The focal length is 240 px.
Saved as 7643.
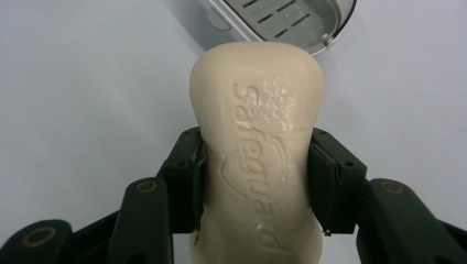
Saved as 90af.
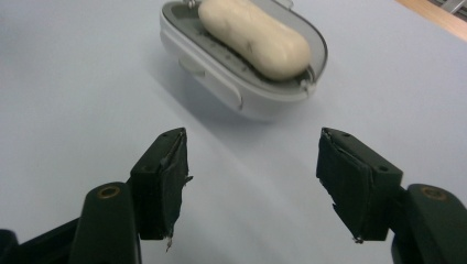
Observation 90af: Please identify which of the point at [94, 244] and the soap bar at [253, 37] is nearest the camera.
point at [94, 244]
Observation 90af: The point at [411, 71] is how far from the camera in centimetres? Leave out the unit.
22.7
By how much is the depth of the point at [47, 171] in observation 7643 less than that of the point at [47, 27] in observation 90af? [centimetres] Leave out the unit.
5.8
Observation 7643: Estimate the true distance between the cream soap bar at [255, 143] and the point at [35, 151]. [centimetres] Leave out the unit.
19.7
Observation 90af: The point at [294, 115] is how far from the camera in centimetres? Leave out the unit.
20.5
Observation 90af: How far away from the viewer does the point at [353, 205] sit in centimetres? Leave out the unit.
7.6
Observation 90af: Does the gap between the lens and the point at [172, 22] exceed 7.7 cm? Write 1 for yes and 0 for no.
1
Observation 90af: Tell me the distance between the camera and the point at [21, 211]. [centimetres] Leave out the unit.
17.1
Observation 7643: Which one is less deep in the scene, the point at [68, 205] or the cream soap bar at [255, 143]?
cream soap bar at [255, 143]
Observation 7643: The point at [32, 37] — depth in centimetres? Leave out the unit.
19.7
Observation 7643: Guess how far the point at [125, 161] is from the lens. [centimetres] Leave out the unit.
18.9
